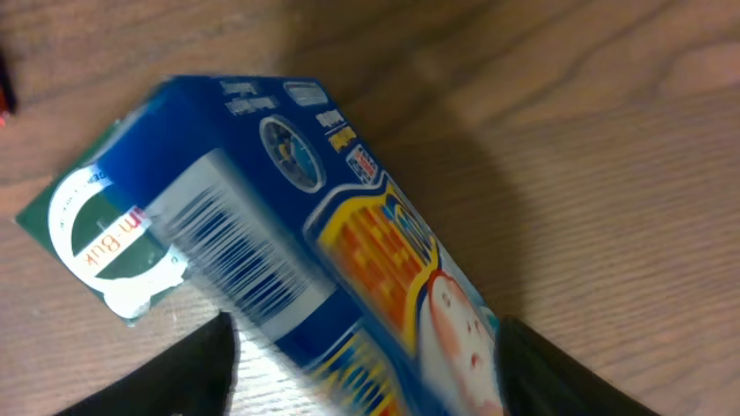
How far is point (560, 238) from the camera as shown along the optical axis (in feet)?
0.59

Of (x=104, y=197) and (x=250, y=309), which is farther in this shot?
(x=104, y=197)

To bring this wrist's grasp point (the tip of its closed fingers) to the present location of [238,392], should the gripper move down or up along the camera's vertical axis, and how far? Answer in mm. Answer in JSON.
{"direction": "down", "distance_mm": 62}

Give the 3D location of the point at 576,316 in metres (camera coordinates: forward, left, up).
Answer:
(0.189, -0.106, -0.056)

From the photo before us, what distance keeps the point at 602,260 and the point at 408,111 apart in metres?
0.12

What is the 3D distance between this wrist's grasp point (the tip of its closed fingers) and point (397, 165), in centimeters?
9.3

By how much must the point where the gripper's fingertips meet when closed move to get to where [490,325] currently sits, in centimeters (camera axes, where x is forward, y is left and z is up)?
(6.7, -5.4, -1.7)

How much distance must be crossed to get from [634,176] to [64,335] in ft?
0.94

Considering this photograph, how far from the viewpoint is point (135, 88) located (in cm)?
16.1

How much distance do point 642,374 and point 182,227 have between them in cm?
23.8

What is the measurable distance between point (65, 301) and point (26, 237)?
0.04 metres

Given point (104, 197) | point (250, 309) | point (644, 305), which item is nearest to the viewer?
point (250, 309)

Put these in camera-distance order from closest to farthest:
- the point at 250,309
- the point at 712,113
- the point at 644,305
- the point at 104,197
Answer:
1. the point at 250,309
2. the point at 104,197
3. the point at 712,113
4. the point at 644,305

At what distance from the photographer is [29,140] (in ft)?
0.54

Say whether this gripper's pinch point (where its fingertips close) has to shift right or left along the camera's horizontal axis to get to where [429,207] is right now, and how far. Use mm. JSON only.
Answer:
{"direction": "right", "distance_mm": 29}

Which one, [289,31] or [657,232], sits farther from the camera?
[657,232]

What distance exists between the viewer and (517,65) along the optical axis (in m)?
0.16

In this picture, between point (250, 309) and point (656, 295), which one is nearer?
point (250, 309)

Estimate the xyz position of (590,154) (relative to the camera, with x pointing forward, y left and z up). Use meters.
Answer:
(0.171, -0.102, 0.024)

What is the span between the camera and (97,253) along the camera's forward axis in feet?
0.49

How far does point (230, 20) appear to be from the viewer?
0.16 m

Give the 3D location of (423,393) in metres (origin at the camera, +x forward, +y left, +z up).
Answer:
(0.087, -0.013, -0.044)

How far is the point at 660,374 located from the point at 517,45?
0.19 m

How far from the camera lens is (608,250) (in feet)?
0.59

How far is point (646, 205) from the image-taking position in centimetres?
17.7

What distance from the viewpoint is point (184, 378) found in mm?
68

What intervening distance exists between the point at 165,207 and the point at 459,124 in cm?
13.2
